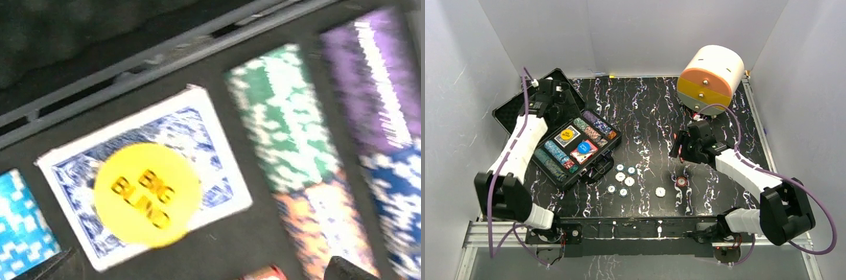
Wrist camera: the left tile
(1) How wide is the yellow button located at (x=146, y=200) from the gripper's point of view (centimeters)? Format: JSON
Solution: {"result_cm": 5.2}
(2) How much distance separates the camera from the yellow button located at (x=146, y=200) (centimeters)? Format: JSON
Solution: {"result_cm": 21.6}
